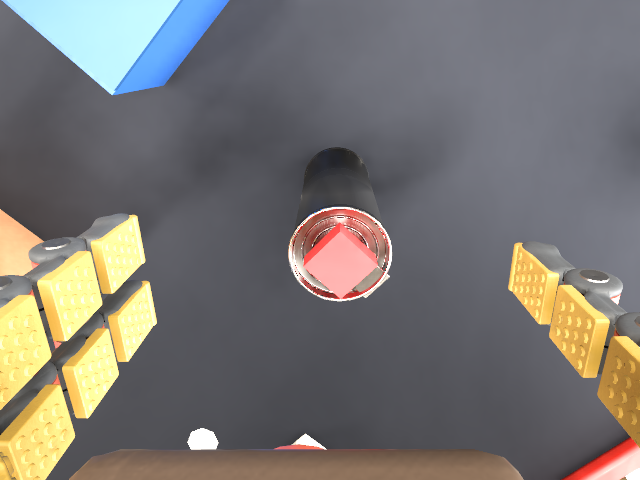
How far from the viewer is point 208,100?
27.7 centimetres

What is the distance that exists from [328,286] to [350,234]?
0.022 meters

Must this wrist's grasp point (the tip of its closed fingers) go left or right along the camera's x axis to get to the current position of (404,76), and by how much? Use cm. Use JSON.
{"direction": "right", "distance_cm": 4.7}

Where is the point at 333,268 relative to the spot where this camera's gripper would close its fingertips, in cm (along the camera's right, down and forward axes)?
(0.3, 0.1, 0.6)

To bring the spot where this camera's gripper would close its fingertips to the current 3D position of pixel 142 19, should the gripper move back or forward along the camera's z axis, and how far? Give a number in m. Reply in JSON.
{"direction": "forward", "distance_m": 0.026}

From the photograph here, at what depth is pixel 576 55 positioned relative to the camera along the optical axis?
10.38 inches

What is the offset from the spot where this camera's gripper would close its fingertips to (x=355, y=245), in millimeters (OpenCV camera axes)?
(11, -8, 2)

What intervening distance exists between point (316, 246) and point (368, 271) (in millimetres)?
23

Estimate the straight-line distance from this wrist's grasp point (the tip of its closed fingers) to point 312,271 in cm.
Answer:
0.9

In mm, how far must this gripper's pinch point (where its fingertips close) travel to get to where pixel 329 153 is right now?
123

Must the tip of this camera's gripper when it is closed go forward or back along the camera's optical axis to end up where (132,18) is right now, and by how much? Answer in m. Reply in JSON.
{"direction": "forward", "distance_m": 0.026}

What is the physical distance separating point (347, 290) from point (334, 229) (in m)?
0.024

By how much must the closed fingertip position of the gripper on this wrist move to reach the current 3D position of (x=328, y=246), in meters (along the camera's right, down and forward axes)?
(0.001, -0.008, 0.003)

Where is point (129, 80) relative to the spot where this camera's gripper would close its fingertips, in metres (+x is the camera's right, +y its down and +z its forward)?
(-0.092, -0.085, 0.046)

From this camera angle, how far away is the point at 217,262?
318mm

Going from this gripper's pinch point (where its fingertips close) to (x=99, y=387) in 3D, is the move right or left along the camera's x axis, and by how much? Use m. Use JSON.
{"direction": "left", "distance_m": 0.068}

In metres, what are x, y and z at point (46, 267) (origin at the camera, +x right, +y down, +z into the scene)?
(-0.072, 0.007, 0.120)

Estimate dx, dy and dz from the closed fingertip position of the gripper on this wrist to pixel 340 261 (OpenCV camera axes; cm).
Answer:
(0.5, -0.2, 0.5)

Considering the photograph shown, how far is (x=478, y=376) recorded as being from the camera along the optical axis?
13.77 inches

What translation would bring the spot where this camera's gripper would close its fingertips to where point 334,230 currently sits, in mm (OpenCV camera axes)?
(3, -14, 7)
